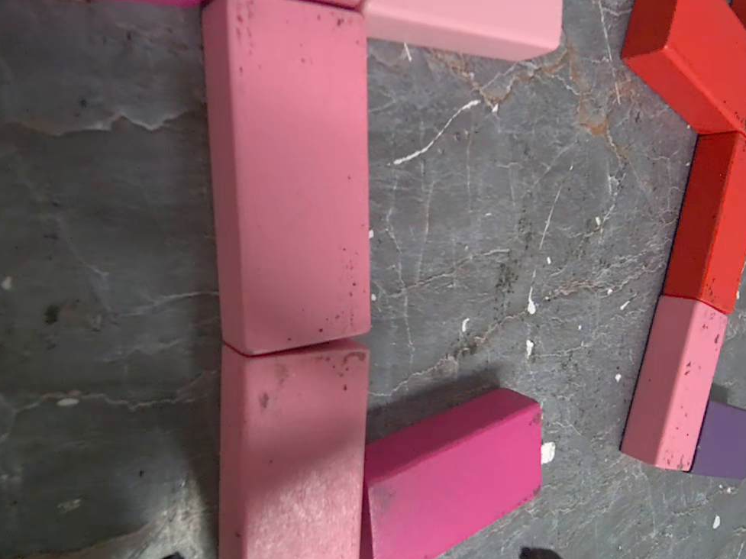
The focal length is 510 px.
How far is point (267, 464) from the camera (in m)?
0.102
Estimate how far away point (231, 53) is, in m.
0.088
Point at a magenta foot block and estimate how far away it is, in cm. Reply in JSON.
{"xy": [453, 483], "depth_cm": 13.2}
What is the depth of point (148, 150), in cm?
9.6
